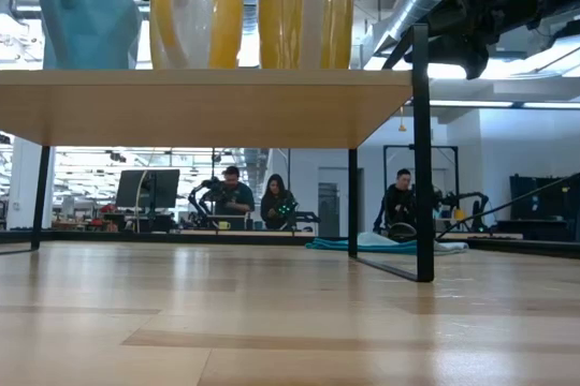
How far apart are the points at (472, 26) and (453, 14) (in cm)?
5.2
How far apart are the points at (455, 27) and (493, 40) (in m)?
0.067
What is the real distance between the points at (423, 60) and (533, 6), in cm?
12.1
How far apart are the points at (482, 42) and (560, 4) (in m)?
0.089
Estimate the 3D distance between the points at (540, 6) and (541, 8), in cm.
0.3
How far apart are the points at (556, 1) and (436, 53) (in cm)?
12.6
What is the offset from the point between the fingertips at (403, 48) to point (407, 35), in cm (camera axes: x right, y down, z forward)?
-0.8, -0.4, -3.0
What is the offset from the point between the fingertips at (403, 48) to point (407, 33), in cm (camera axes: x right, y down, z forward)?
-0.7, -0.7, -3.0
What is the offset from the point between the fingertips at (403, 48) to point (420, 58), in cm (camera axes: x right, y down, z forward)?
2.8, 0.9, 1.0
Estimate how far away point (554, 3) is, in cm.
39.1
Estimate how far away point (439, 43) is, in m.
0.477
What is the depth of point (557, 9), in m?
0.399
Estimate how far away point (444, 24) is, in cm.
40.9
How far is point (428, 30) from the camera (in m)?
0.423
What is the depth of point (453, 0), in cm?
41.0
